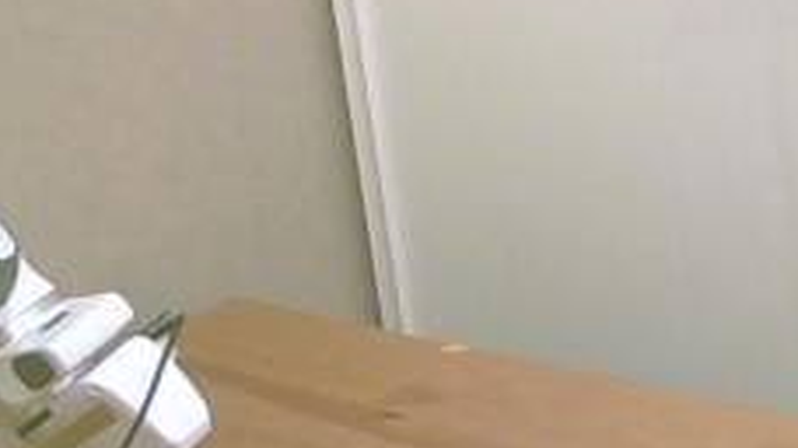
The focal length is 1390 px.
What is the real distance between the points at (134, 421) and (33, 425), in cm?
8.1
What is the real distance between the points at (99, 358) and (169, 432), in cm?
6.1
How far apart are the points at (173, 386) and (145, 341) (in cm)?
3.3
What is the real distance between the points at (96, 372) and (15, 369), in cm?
5.5
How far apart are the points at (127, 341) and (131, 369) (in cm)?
2.2
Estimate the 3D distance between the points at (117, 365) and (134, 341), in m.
0.022
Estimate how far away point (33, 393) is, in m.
0.829
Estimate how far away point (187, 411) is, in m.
0.821
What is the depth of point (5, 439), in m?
0.902
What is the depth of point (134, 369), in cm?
81.7
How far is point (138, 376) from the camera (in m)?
0.815
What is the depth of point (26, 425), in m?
0.865
